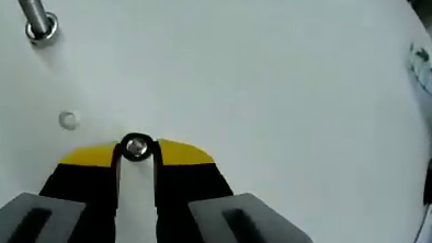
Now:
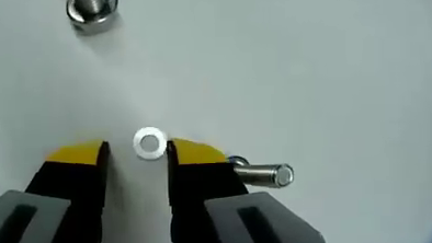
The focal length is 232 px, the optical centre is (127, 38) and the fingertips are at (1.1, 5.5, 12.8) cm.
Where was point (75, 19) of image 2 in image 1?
[30, 36]
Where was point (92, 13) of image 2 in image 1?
[41, 33]
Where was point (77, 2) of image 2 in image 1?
[32, 26]
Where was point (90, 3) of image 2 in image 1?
[39, 26]
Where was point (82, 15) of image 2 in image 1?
[35, 34]
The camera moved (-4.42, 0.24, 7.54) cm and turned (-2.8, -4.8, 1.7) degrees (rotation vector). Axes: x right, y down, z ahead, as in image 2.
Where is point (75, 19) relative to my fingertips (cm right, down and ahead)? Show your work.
Match in image 1: (30, 36)
Lens distortion: too large to triangulate
Depth by eye: about 15.1 cm
Right of the camera = (x - centre x) * depth / focal length = (75 - 127) * 15.1 / 232 = -3.4 cm
Down from the camera = (y - centre y) * depth / focal length = (19 - 38) * 15.1 / 232 = -1.2 cm
Offset = (right, down, depth) - fingertips = (-3.4, -1.2, 15.1) - (1.1, 5.5, 12.8) = (-4.5, -6.7, 2.3) cm
If I closed now, would that point be between the fingertips? no
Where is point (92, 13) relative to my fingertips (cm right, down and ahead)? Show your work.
Match in image 1: (41, 33)
Lens distortion: too large to triangulate
Depth by eye: about 14.9 cm
Right of the camera = (x - centre x) * depth / focal length = (92 - 127) * 14.9 / 232 = -2.2 cm
Down from the camera = (y - centre y) * depth / focal length = (13 - 38) * 14.9 / 232 = -1.6 cm
Offset = (right, down, depth) - fingertips = (-2.2, -1.6, 14.9) - (1.1, 5.5, 12.8) = (-3.3, -7.1, 2.1) cm
If I closed now, would that point be between the fingertips? no
